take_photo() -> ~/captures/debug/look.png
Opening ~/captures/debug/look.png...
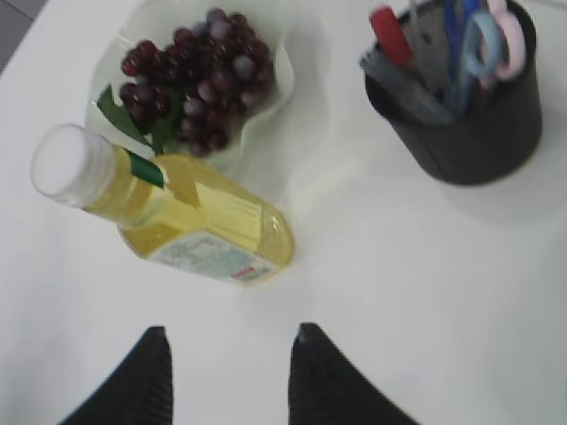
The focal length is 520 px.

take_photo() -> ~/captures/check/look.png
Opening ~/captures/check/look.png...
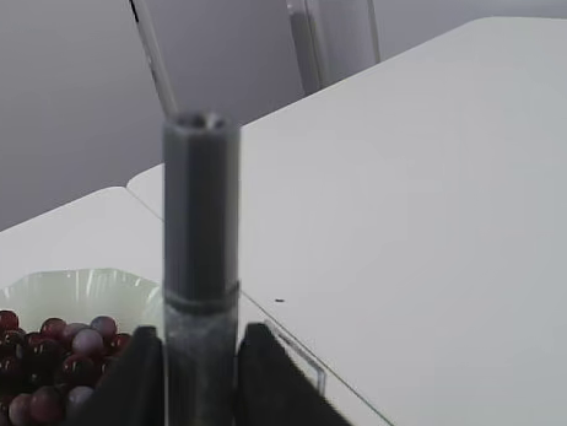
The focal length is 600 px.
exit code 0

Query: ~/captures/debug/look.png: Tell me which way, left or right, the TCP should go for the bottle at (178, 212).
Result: Left.
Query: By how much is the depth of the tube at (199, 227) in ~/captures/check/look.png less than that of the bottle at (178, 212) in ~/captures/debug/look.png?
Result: 7.9 inches.
